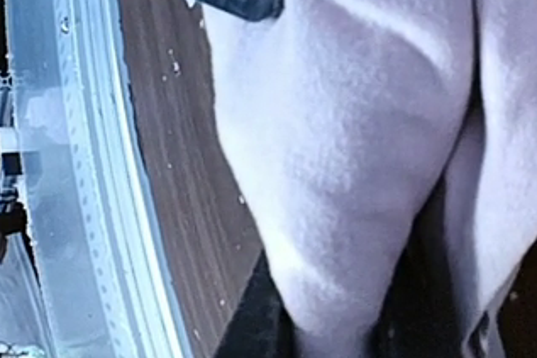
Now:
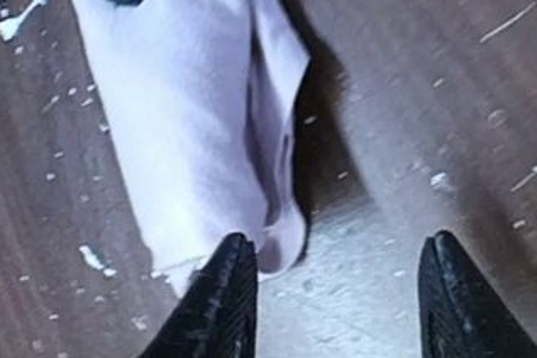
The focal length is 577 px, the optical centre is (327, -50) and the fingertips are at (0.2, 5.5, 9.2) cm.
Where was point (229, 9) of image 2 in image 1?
[424, 57]
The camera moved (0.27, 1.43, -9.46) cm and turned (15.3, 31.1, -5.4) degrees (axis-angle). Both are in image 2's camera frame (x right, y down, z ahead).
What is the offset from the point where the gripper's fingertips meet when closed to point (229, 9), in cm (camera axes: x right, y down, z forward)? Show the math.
Match in image 1: (424, 57)
Lens distortion: small
With the camera's turn undone = (424, 57) rotated by (-15.3, -31.1, 5.4) degrees = (69, 241)
Parallax in y = 241 − 9 = 232 px
Pixels from centre = 241 − (-50) = 291 px
Depth = (focal length × move down − pixels from centre × move ahead) / parallax = (577 × 1.43 − 291 × (-9.46)) / 232 = (825.11 − (-2752.86)) / 232 = 3577.97 / 232 = 15.4 cm
Right of the camera = (x − centre x) × depth / focal length = (229 − 327) × 15.4 / 577 = -2.6 cm
Down from the camera = (y − centre y) × depth / focal length = (9 − (-50)) × 15.4 / 577 = 1.6 cm
Offset = (right, down, depth) − fingertips = (-2.6, 1.6, 15.4) − (0.2, 5.5, 9.2) = (-2.8, -3.9, 6.2) cm
Is that point where the fingertips would close? no
